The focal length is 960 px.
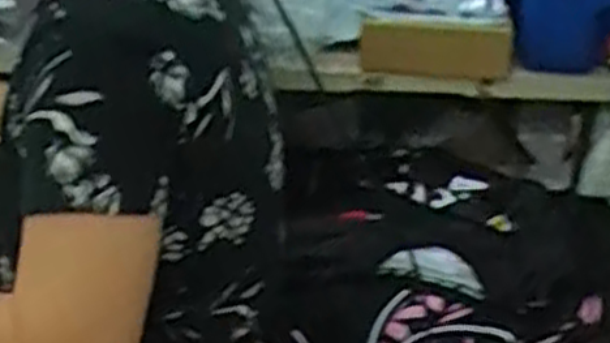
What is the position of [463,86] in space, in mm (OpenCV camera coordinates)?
(212, -113, 1296)

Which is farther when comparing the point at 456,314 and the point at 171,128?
the point at 456,314

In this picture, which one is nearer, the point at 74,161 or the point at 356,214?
the point at 74,161

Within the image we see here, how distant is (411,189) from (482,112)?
16.22 inches

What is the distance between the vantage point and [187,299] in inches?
33.95

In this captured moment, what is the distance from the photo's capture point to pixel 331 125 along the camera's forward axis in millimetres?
1532

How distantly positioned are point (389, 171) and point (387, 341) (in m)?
0.270

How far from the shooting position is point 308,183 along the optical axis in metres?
1.486

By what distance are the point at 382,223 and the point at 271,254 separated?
0.456 meters

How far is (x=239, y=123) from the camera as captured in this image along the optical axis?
2.652 ft

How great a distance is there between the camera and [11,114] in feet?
2.518

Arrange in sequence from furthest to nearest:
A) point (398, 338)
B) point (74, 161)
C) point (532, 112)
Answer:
point (532, 112) > point (398, 338) > point (74, 161)

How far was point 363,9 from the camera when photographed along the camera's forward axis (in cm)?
132.0

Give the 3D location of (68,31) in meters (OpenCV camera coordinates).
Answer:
(-0.177, -0.104, 0.726)

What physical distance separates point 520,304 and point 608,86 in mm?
327

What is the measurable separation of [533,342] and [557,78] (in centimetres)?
35.6

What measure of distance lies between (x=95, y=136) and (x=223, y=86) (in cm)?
11.6

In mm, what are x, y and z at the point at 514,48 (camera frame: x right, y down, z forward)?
(279, -163, 1293)

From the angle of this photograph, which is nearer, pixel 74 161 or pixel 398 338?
pixel 74 161

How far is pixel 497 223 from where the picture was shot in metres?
1.296

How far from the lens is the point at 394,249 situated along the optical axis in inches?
51.05

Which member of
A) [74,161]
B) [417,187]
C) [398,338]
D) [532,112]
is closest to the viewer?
[74,161]

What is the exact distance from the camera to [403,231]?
131.3 centimetres
